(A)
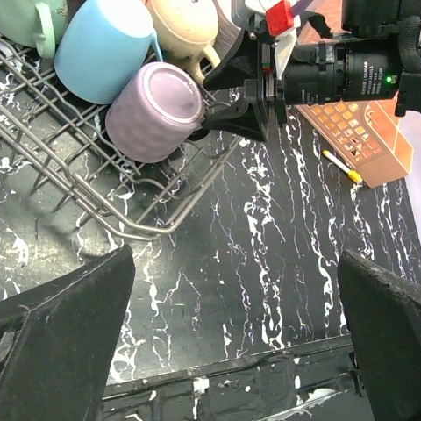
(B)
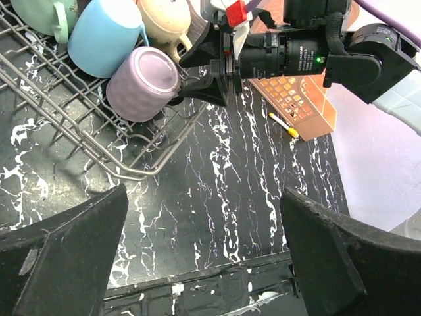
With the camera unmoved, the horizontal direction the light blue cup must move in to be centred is right.
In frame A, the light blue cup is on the left.
